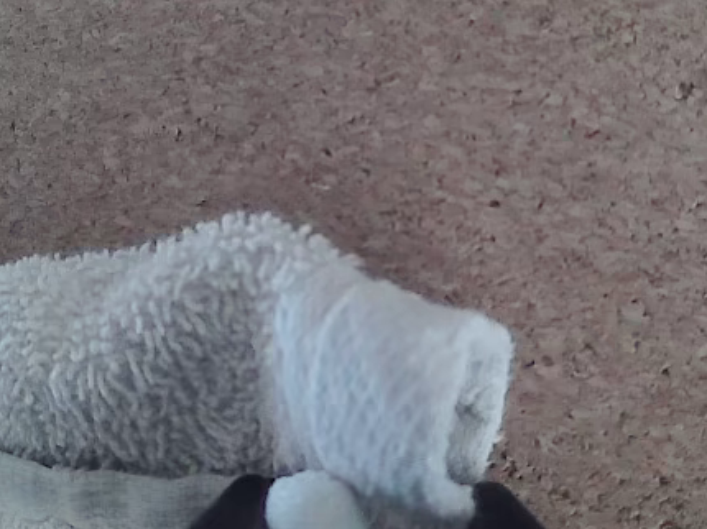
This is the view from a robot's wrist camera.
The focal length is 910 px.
| the spot at [227, 155] camera range | 10.7 centimeters |
| the spot at [642, 439] camera range | 9.6 centimeters |
| the spot at [469, 469] camera range | 9.5 centimeters |
| the spot at [531, 191] camera range | 9.7 centimeters |
| the spot at [370, 416] camera range | 9.3 centimeters |
| the spot at [415, 15] camera range | 9.9 centimeters |
| the spot at [586, 449] camera range | 9.8 centimeters |
